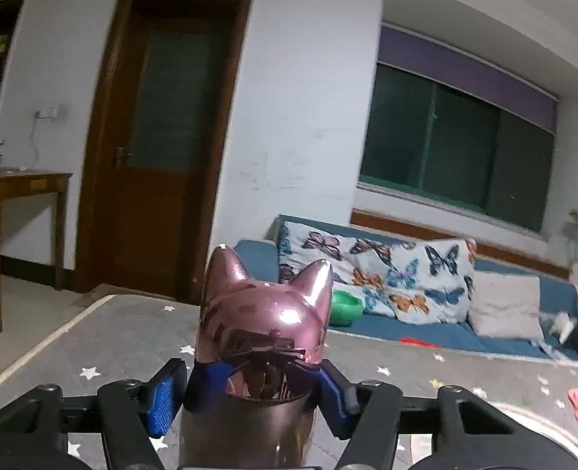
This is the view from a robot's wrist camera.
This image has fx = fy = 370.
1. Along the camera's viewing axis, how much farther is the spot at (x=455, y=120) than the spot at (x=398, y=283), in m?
About 0.78 m
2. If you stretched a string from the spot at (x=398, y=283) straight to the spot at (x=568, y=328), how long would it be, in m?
About 1.26 m
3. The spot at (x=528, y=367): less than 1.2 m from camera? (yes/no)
Yes
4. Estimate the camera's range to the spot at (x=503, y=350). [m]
About 1.60 m
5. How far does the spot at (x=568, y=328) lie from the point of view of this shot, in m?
About 1.83 m
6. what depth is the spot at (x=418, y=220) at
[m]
About 2.68 m
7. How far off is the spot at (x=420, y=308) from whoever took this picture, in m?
About 1.89 m
